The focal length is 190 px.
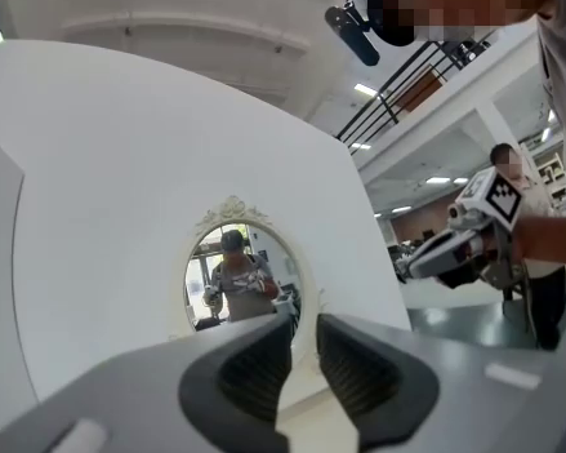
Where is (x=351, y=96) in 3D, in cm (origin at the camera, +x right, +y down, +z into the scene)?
(195.5, -382.2, 478.4)

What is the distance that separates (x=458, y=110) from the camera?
1.77 m

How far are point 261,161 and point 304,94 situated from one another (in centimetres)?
538.2

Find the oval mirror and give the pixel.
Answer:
[239, 274]

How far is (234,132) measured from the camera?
96.6 cm

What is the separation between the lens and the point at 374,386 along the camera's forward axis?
6.7cm

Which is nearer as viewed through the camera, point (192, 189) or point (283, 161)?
point (192, 189)

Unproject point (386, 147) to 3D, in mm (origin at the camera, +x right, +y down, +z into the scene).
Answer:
(1788, -1373, 2956)

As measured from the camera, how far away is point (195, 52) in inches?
139.64

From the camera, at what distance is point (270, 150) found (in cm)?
103.3

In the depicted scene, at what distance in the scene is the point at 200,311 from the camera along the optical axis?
67.9 centimetres

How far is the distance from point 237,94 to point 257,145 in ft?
1.41

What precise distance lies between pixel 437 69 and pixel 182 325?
4.41 meters

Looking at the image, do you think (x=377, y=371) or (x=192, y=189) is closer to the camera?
(x=377, y=371)

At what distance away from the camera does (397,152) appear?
2.87 metres

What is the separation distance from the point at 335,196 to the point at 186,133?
904 millimetres

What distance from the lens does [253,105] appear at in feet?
3.63

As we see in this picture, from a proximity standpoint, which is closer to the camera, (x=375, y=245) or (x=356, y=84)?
(x=375, y=245)
